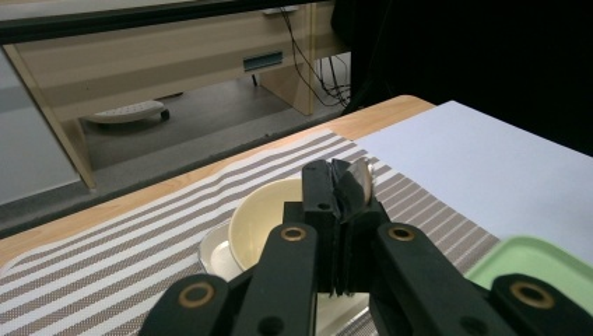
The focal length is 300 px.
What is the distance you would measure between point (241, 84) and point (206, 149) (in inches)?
31.05

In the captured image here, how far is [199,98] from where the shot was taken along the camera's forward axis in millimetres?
1942

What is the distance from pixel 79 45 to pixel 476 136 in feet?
4.035

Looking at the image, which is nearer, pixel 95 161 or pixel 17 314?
pixel 17 314

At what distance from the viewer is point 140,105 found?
1.635 meters

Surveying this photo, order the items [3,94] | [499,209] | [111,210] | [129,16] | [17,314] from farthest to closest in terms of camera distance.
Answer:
[3,94]
[129,16]
[111,210]
[499,209]
[17,314]

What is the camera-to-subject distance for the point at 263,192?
11.15 inches

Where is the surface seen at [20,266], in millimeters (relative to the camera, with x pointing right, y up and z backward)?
(-275, -98, -299)

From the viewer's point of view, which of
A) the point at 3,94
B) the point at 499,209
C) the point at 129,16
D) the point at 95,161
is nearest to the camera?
the point at 499,209

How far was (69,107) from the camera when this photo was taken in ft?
3.630

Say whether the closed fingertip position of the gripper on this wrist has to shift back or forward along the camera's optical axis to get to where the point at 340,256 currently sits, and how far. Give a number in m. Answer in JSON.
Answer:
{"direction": "back", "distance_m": 0.030}

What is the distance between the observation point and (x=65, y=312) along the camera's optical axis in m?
0.259

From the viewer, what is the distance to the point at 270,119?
1.733 m

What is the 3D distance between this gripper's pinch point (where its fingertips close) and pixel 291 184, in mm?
180

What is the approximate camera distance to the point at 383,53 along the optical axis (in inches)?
54.44

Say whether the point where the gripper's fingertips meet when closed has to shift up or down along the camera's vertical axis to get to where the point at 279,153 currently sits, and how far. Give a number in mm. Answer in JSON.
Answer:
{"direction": "up", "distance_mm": 29}

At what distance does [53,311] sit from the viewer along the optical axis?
26.1 centimetres

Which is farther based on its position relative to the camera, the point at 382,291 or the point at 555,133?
the point at 555,133

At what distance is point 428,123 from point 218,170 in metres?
0.351

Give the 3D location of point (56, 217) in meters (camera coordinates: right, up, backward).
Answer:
(-0.893, -0.185, -1.117)

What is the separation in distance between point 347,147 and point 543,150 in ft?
0.960

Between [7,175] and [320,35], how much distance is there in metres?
1.451

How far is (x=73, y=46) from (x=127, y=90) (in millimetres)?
219

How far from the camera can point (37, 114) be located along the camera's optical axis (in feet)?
3.393

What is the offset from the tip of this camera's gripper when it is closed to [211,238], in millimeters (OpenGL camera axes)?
(-96, -64, -192)

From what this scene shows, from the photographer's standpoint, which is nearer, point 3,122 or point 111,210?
point 111,210

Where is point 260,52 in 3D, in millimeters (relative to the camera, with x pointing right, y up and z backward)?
(-171, 543, -1425)
